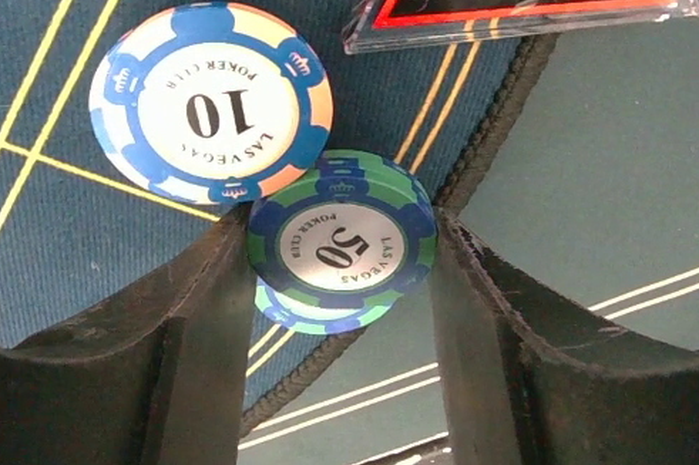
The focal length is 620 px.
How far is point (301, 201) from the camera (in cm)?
12.6
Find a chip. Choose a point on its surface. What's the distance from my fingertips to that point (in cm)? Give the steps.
Where the fingertips would meet: at (340, 257), depth ≈ 14.8 cm
Chip: at (209, 88), depth ≈ 10.6 cm
Ahead = object depth - fingertip depth = 10.6 - 14.8 = -4.2 cm
Right of the fingertips ≈ -2.2 cm
Down from the fingertips ≈ -3.6 cm
Straight-line distance = √(ahead² + right² + down²) = √((-4.2)² + (-2.2)² + (-3.6)²) = 6.0 cm
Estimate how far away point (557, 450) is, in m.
0.061
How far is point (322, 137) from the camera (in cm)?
11.5
